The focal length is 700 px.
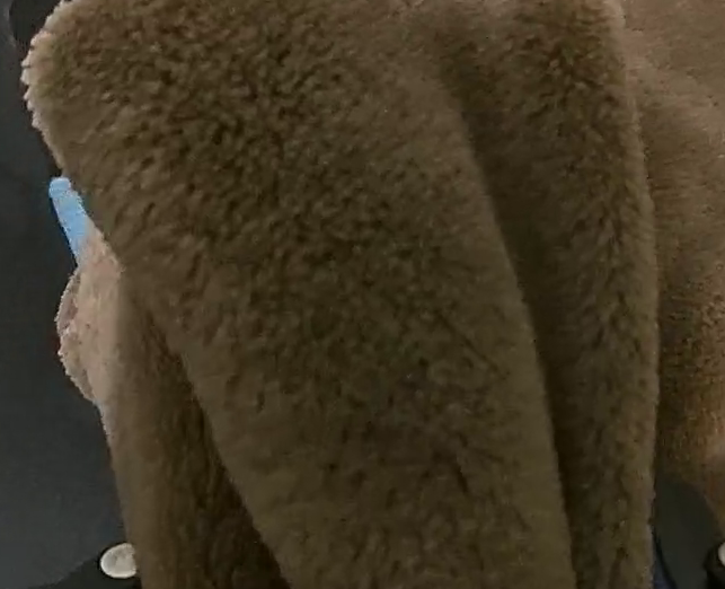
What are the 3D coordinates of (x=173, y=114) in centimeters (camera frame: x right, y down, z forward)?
(-1.9, -1.8, 6.6)

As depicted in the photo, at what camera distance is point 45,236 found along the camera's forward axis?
270 mm

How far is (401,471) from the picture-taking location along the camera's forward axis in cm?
6.6

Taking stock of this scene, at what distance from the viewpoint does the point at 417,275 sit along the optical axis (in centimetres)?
6.8

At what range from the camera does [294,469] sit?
0.220ft

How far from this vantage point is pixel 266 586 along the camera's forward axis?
2.86 inches

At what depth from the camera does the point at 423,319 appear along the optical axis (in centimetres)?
6.8

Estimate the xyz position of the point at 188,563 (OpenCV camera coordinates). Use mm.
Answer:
(-20, 30, 73)

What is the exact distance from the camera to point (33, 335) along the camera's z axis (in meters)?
0.257

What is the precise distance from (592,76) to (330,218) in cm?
3.4

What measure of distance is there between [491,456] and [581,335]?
19 mm

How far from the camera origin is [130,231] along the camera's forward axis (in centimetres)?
6.6

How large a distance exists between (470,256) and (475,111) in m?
0.018

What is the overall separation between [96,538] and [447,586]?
223 mm

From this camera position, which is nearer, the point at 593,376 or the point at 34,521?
the point at 593,376

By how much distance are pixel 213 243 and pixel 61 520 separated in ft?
0.734

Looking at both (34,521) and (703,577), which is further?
(34,521)

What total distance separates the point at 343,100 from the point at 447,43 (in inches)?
0.62

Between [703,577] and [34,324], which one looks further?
[34,324]

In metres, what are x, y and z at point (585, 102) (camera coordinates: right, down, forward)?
(0.025, -0.022, 0.073)

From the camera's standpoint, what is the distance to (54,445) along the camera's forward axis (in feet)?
0.820
